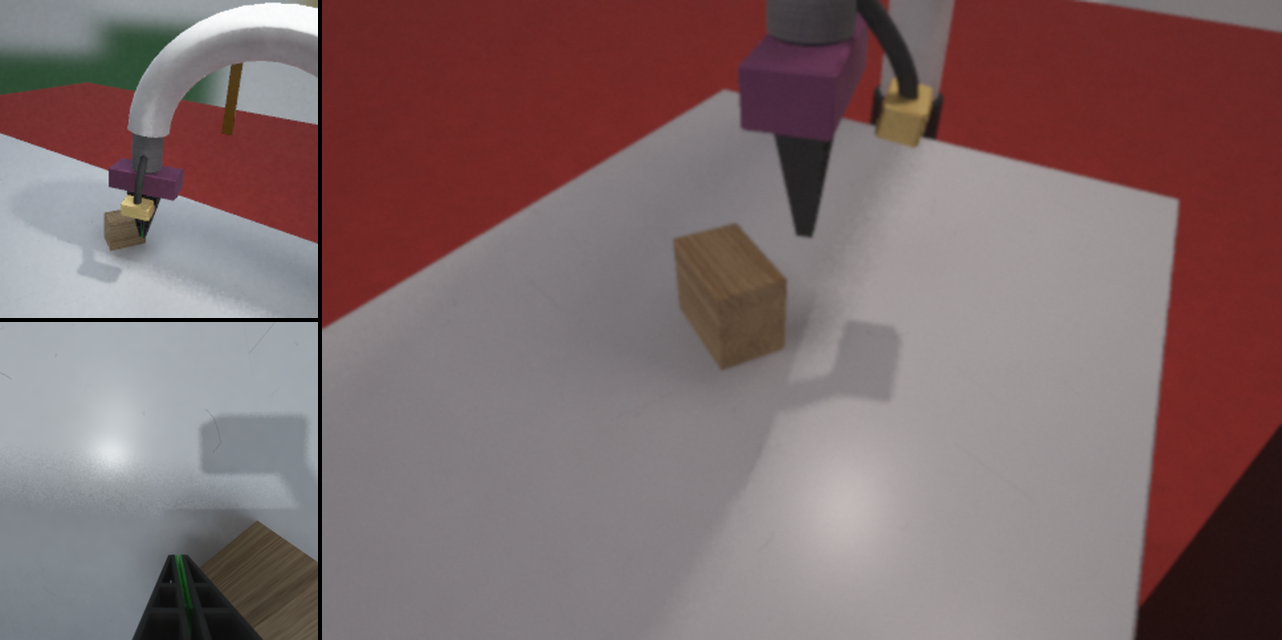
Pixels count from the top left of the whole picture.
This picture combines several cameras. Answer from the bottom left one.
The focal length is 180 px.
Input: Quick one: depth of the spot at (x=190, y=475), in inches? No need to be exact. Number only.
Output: 6
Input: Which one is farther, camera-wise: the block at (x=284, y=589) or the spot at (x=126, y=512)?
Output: spot at (x=126, y=512)
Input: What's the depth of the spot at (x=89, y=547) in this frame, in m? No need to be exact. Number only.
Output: 0.15
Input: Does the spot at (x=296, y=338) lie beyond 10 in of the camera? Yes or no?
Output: no
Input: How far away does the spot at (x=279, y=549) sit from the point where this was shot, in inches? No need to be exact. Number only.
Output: 4
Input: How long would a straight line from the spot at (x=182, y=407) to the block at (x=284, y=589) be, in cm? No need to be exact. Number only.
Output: 13
